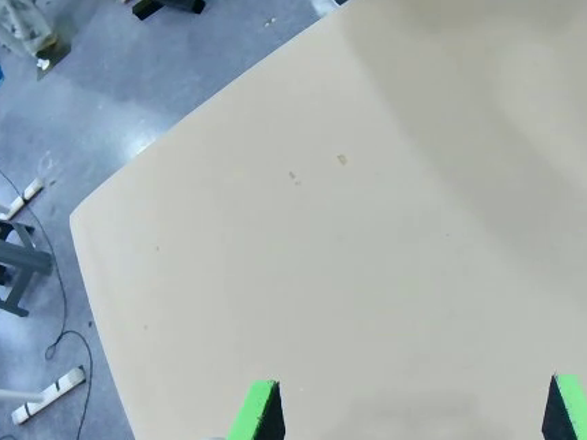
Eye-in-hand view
1. Is the surface at x=543, y=209 nearer than 20 centimeters to the camera or not? (Y/N)
N
2. Is the surface at x=456, y=310 nearer than 30 centimeters to the camera or not? (Y/N)
N
3. Is the surface at x=142, y=55 nearer than 500 centimeters to the camera or not? (Y/N)
Y
4. Is the surface at x=355, y=126 nearer than 72 centimeters to the camera or not? (Y/N)
Y
5. Is the surface at x=438, y=379 nearer than 19 centimeters to the camera or not? (Y/N)
N
6. Is the surface at x=266, y=220 nearer than 36 centimeters to the camera or not? (Y/N)
N
